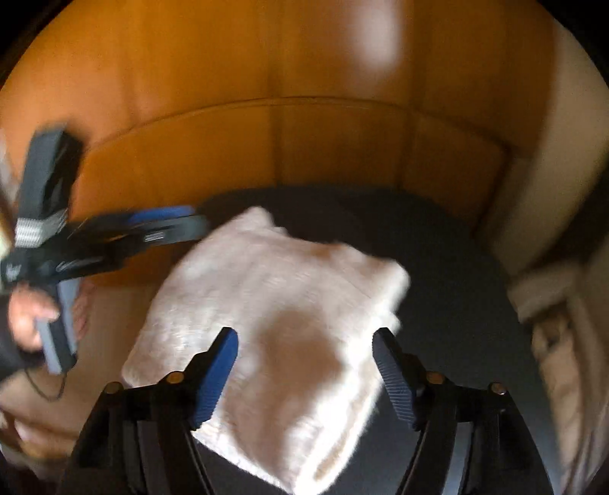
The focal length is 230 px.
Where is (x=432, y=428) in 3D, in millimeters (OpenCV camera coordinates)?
(40, 52, 51)

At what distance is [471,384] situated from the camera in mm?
197

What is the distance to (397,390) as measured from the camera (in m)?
0.084

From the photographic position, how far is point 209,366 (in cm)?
8.7

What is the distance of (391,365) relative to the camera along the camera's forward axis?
9.3 cm

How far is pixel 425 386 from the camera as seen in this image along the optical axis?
73 millimetres

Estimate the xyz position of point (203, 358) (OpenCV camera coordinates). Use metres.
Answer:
(-0.045, 0.043, 0.092)

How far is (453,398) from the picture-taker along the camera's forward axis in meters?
0.062

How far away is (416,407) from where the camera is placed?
0.221 ft

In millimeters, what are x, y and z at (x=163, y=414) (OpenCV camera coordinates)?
(-47, 50, 56)

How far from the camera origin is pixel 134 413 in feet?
0.198

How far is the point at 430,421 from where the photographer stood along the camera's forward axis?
0.179 ft
